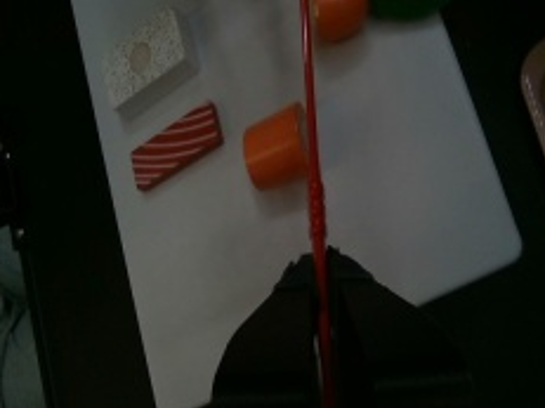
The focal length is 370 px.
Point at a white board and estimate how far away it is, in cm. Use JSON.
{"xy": [416, 199], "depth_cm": 23.7}
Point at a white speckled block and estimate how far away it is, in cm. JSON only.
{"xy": [159, 55], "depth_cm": 27.8}
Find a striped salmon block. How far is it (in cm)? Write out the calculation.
Pixel: (199, 133)
Opposite edges: (134, 173), (218, 120)
Size in pixels = √((218 - 134)² + (173 - 120)²) = 99 px
Actual size ≈ 7.5 cm
Depth = focal length × actual size / size in pixels = 370 × 7.5 / 99 = 28.0 cm
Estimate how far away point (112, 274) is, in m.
0.297
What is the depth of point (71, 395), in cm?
29.7
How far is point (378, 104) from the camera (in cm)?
24.9
